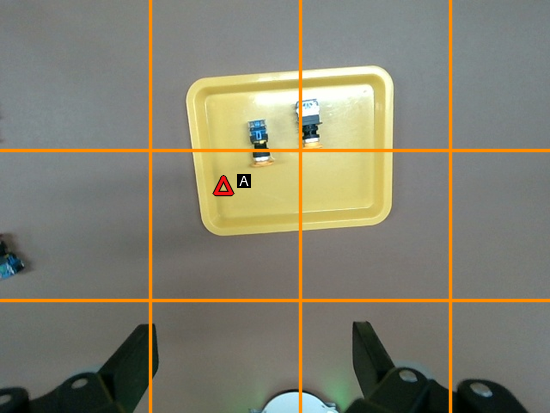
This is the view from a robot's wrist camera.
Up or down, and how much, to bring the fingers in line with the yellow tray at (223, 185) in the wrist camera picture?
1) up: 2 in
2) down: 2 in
1
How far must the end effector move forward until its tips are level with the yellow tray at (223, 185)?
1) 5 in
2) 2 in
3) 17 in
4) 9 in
3
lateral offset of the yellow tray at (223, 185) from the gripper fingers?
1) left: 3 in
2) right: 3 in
1
